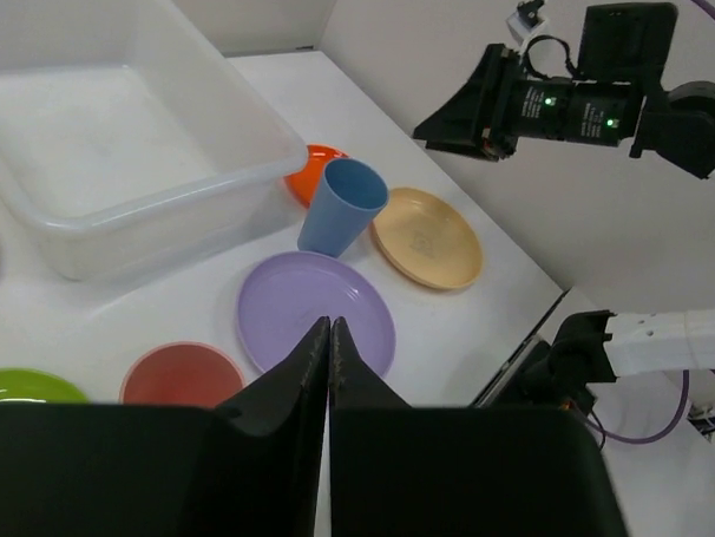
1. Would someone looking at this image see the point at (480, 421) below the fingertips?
Yes.
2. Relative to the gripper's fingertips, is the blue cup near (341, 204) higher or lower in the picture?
In the picture, the blue cup near (341, 204) appears higher than the gripper's fingertips.
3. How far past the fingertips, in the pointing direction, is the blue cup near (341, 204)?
The blue cup near (341, 204): 31.4 centimeters.
